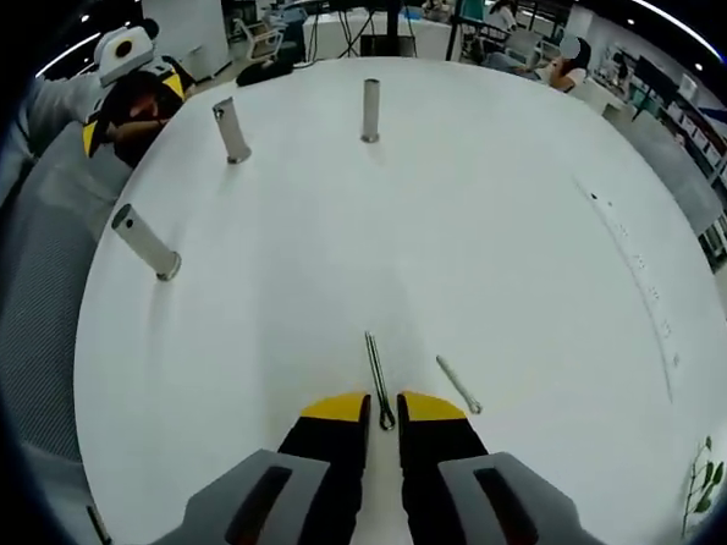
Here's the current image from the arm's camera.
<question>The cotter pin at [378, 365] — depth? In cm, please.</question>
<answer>About 12.8 centimetres.</answer>
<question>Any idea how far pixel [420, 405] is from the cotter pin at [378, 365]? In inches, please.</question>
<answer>About 1.5 inches.</answer>
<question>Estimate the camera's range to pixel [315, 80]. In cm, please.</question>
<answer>About 33.7 centimetres.</answer>
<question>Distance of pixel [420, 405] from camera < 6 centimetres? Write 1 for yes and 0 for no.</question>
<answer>0</answer>
